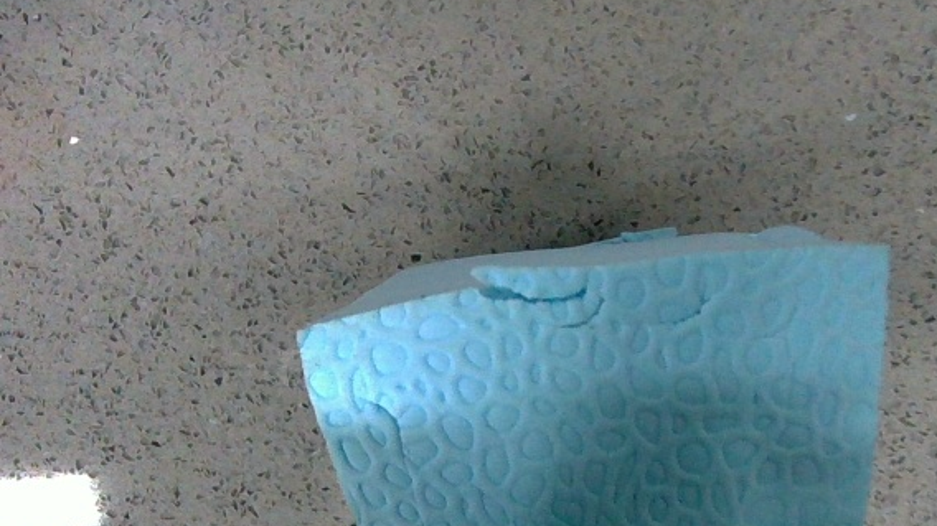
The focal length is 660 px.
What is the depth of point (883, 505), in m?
0.202
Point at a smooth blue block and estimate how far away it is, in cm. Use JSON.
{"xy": [602, 446], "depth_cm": 6.8}
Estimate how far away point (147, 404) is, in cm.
20.0
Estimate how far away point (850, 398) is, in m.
0.067
